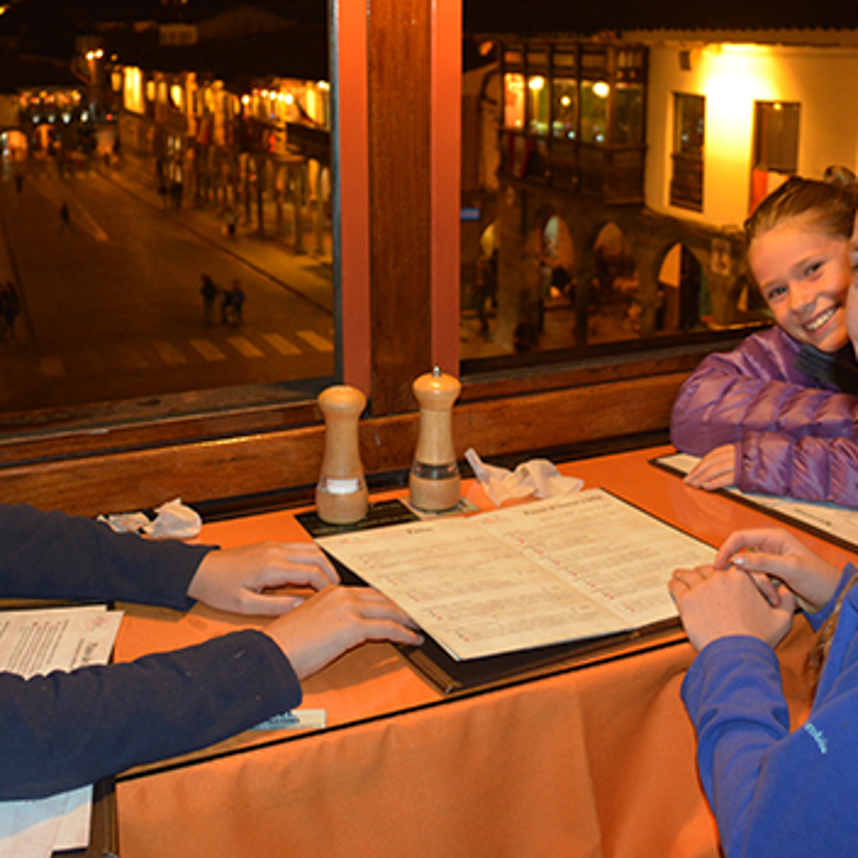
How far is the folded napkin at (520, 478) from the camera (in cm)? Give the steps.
Endpoints: (470, 466), (584, 483)
Real size ≈ 19.0 cm
Apparent size = √((584 - 470)² + (483 - 466)²) = 115 px
Focal length ≈ 1060 px
Depth = focal length · real size / apparent size = 1060 · 19.0 / 115 = 175.1 cm
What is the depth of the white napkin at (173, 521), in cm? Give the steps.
Endpoints: (144, 529), (202, 529)
Real size ≈ 8.9 cm
Apparent size = 202 - 144 = 58 px
Depth = focal length · real size / apparent size = 1060 · 8.9 / 58 = 162.7 cm
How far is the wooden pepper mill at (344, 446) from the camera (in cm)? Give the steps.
Endpoints: (342, 384), (342, 524)
Real size ≈ 21.3 cm
Apparent size = 524 - 384 = 140 px
Depth = focal length · real size / apparent size = 1060 · 21.3 / 140 = 161.3 cm
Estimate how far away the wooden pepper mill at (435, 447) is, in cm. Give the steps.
Endpoints: (435, 366), (435, 511)
Real size ≈ 22.9 cm
Apparent size = 511 - 366 = 145 px
Depth = focal length · real size / apparent size = 1060 · 22.9 / 145 = 167.4 cm
